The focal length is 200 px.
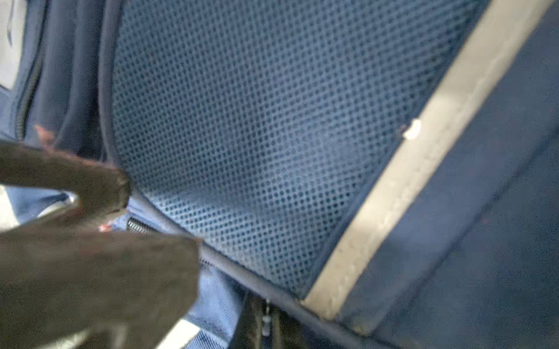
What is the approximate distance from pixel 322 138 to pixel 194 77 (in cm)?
4.8

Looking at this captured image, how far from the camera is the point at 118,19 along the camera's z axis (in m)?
0.072

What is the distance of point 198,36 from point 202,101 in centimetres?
2.0

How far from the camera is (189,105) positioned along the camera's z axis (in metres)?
0.072

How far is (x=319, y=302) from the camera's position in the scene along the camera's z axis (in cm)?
7.1

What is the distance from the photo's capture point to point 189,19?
66 millimetres

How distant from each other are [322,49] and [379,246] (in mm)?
60

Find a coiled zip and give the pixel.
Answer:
(136,226)

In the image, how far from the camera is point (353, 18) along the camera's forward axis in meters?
0.054

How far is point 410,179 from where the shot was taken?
0.054 m

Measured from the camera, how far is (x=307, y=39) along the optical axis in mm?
57

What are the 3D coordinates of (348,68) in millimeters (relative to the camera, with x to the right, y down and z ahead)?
(23, -29, 56)

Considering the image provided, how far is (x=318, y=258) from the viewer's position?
72mm

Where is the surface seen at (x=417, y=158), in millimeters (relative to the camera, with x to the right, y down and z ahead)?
(41, -4, 53)

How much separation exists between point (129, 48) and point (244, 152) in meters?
0.057
